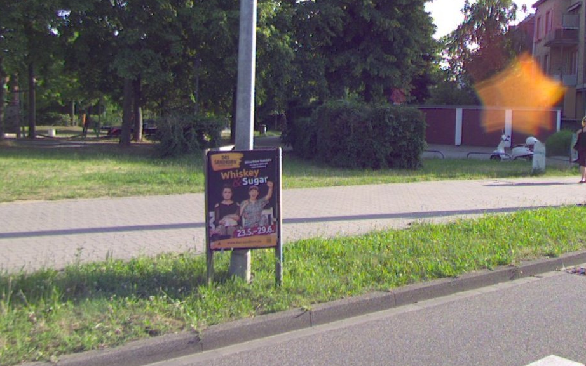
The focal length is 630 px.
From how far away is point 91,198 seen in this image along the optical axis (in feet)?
32.8

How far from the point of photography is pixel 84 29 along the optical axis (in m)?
24.1

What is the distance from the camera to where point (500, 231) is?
28.3ft

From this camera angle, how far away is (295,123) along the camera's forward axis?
2443 cm

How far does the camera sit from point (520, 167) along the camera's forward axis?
1985 cm

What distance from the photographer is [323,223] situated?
866cm

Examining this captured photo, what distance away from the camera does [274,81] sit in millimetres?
22892

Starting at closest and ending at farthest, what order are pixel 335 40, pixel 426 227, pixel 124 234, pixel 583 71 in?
pixel 124 234
pixel 426 227
pixel 335 40
pixel 583 71

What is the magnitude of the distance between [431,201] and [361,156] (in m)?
7.35

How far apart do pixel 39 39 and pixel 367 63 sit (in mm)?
12566

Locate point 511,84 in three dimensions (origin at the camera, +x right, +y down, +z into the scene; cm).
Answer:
(2008, -874, 5699)

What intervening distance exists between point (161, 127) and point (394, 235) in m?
12.9

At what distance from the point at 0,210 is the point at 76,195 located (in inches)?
68.2

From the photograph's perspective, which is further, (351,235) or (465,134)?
(465,134)

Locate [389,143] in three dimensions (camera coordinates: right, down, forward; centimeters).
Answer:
(279, -111, 1821)

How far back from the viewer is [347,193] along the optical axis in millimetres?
11863

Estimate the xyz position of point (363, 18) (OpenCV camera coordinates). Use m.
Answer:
(2.88, -6.44, 25.20)

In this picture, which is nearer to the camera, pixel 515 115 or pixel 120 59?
pixel 120 59

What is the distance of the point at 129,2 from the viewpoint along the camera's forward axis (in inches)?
880

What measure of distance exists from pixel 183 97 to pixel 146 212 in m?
28.3

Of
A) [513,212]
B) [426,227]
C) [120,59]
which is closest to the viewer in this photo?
[426,227]

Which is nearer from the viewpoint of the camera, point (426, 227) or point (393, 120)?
point (426, 227)

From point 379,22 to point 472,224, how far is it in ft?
56.0
